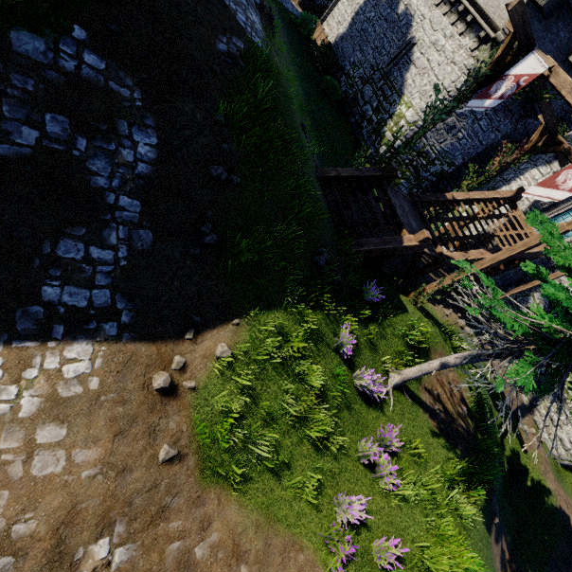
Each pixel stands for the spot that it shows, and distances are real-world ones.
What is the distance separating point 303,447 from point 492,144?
72.4 feet

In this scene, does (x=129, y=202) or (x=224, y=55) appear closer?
(x=129, y=202)

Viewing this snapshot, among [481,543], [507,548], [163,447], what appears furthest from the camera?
[507,548]

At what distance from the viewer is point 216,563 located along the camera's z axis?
14.6ft

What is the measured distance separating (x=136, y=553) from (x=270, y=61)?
35.6ft

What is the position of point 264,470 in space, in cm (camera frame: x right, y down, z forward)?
(-39, 337, 552)

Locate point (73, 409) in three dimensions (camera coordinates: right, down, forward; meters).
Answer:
(-2.81, 1.64, 4.02)

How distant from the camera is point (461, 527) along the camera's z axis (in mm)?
7446

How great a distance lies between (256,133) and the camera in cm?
659

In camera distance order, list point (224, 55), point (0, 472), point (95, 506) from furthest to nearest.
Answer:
point (224, 55) → point (95, 506) → point (0, 472)

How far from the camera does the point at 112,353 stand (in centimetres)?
456

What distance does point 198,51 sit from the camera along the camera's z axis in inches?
254

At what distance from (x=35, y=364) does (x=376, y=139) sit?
21131 mm

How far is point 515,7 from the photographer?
8.24m

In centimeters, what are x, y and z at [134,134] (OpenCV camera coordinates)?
(-265, -264, 530)

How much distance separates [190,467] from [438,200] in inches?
531

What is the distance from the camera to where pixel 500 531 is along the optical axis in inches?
378

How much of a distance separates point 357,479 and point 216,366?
4002 mm

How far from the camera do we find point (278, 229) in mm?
6823

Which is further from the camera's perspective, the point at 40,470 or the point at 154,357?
the point at 154,357

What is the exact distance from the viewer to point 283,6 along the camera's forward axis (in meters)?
23.9

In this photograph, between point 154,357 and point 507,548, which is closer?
point 154,357

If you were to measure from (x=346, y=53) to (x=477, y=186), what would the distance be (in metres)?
15.3
